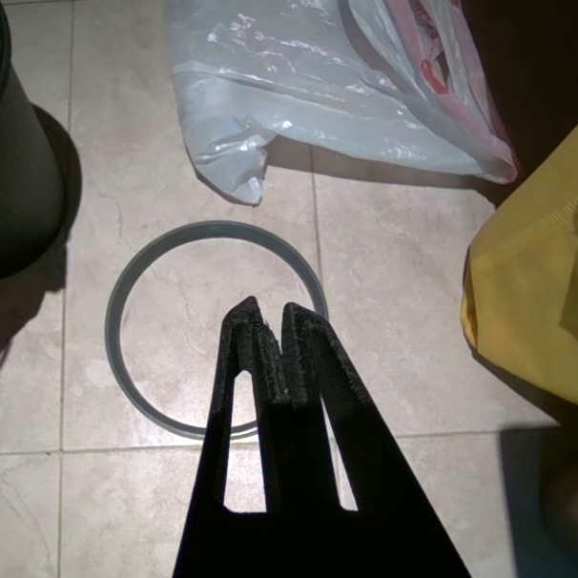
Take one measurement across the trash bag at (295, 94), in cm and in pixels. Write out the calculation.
Real size ≈ 34.7 cm
Opposite edges: (177, 105), (484, 78)
Size in pixels = √((484 - 177)² + (105 - 78)²) = 308 px
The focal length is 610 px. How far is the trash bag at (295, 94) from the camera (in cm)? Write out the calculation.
Distance = focal length × real size / size in pixels = 610 × 34.7 / 308 = 68.7 cm
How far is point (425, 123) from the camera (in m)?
0.67
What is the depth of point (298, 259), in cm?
70.4
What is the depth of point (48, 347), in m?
0.69
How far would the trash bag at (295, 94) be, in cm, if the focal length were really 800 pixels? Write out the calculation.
Distance = focal length × real size / size in pixels = 800 × 34.7 / 308 = 90.1 cm
